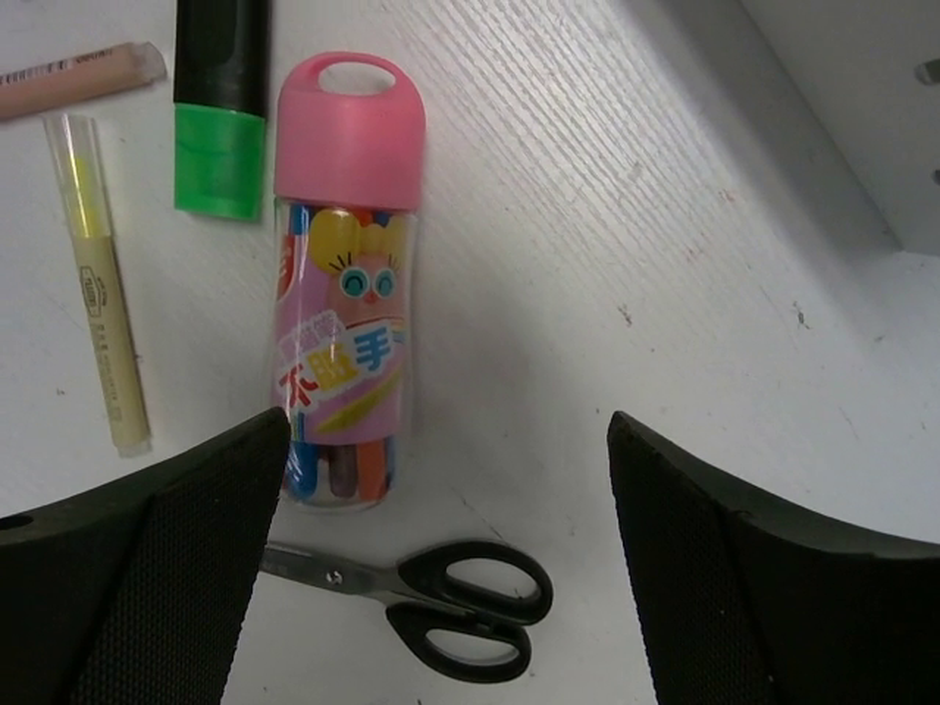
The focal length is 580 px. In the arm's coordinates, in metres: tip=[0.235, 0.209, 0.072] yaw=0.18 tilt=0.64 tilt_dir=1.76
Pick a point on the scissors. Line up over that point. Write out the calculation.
Scissors: at (441, 588)
Spot straight below the gripper: (455, 364)
Gap right in the picture ≈ -0.006 m
Gap up in the picture ≈ -0.093 m
Picture right, in the arm's axes = (cos(yaw), sin(yaw)) = (cos(0.18), sin(0.18)) = (0.984, 0.179)
Picture up, in the arm's axes = (-sin(yaw), cos(yaw)) = (-0.179, 0.984)
Move = gap right × picture right + gap up × picture up = -0.006 × (0.984, 0.179) + (-0.093) × (-0.179, 0.984) = (0.011, -0.093) m
Target = tip + move = (0.235, 0.209) + (0.011, -0.093) = (0.246, 0.116) m
Length of the move = √(0.011² + (-0.093)²) = 0.094 m
Lined up already (within 0.02 m)? 0.094 ≥ 0.02, so no
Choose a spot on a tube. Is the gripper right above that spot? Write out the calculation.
Tube: at (345, 293)
Spot straight below the gripper: (455, 364)
Gap right in the picture ≈ -0.029 m
Gap up in the picture ≈ 0.031 m
Picture right, in the arm's axes = (cos(yaw), sin(yaw)) = (cos(0.18), sin(0.18)) = (0.984, 0.179)
Picture up, in the arm's axes = (-sin(yaw), cos(yaw)) = (-0.179, 0.984)
Move = gap right × picture right + gap up × picture up = -0.029 × (0.984, 0.179) + 0.031 × (-0.179, 0.984) = (-0.034, 0.025) m
Target = tip + move = (0.235, 0.209) + (-0.034, 0.025) = (0.201, 0.234) m
Length of the move = √((-0.034)² + 0.025²) = 0.042 m
Lined up (within 0.02 m)? 0.042 ≥ 0.02, so no
